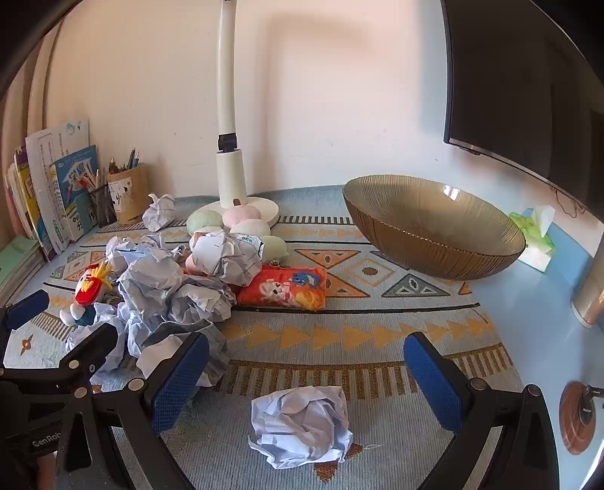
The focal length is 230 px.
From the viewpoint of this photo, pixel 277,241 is 0.272 m away.
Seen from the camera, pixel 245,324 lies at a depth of 0.200 m.
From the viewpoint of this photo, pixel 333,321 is 0.204 m away.
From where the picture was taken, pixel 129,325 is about 0.144 m away.
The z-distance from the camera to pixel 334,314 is 0.211 m.
